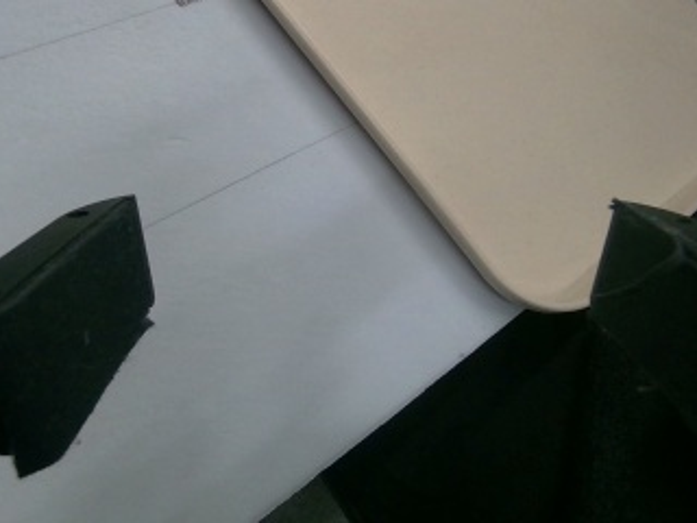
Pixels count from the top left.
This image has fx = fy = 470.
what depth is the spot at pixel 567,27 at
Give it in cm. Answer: 25.9 cm
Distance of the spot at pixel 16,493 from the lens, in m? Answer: 0.133 m
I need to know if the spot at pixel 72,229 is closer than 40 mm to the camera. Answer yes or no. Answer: No
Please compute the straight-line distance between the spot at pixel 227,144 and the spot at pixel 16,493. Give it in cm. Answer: 13.6 cm
